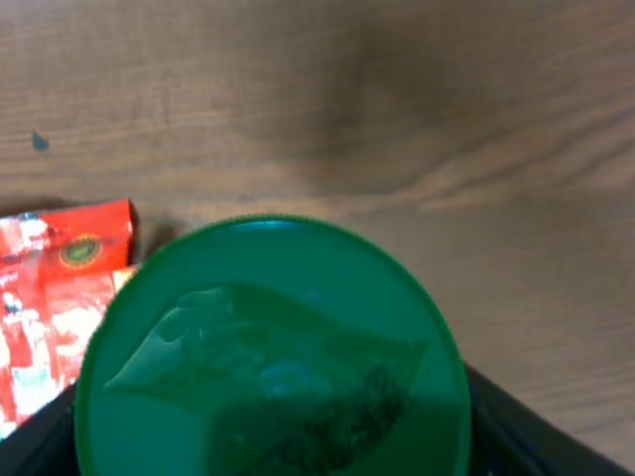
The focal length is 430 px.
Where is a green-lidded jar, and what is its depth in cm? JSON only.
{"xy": [273, 364], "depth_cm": 6.6}
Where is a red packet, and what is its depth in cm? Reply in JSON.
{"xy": [46, 275], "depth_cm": 28.1}
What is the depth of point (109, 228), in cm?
30.0
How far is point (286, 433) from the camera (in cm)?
6.3
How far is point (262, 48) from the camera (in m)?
0.303
